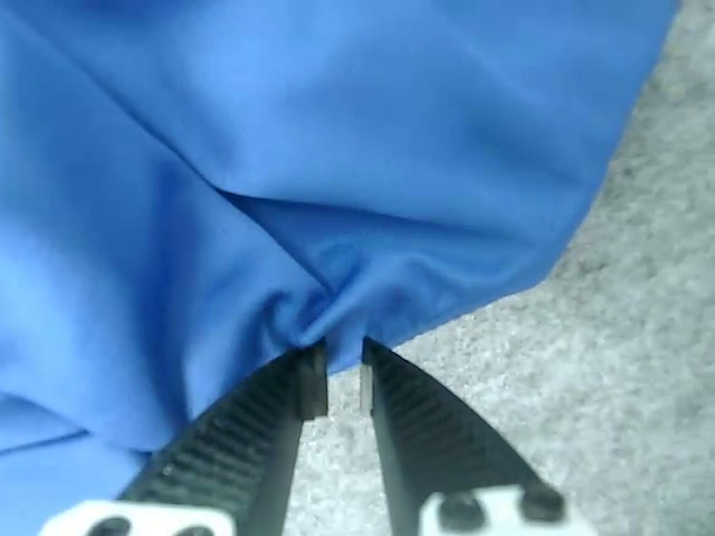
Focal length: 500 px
1. Measure the straight-line distance from the point at <129, 188> to the point at <303, 270>. In cm, please. No need to be exact. Answer in JSON.
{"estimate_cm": 4}
2. What is the distance between the camera and the point at <536, 115>, in cm? No need to be exact. Answer in JSON.
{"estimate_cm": 10}
3. What's the depth of the point at <24, 161> in this frame, in cm? No need to be exact. Answer in JSON.
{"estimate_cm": 6}
4. Compare the depth of the point at <303, 270> and the point at <129, 188>. Which is farther? Answer in JSON.
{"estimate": "point at <303, 270>"}
